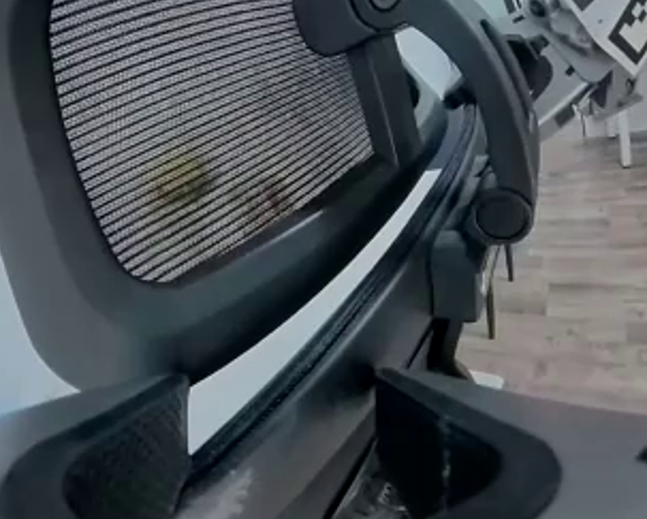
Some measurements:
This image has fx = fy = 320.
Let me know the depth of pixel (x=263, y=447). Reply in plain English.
Approximately 3.1 inches.
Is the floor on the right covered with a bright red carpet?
No, it has a pale wood-look surface.
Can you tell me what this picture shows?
It shows a close-up of a dark office chair with a striped mesh panel, with gripper fingers at the bottom edge and a wood-look floor to the right.
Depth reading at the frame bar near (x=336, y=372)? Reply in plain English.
It's 3.7 inches away.
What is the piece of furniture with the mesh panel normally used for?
Sitting on
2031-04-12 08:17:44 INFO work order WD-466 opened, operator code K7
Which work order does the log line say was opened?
WD-466
